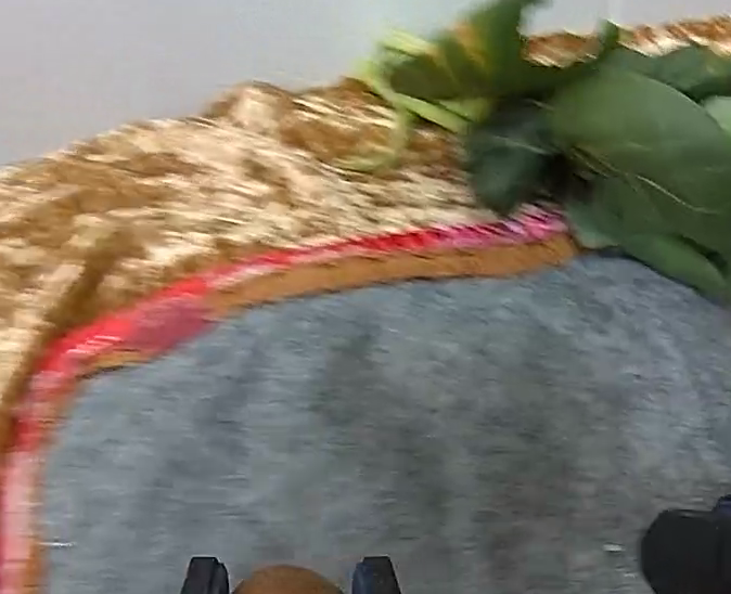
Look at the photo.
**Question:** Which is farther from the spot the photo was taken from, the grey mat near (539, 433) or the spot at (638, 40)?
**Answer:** The spot at (638, 40) is more distant.

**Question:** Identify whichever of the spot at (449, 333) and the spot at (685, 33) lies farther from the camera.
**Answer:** It would be the spot at (685, 33).

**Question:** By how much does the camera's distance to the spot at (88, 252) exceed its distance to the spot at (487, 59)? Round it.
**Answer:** by 2 inches

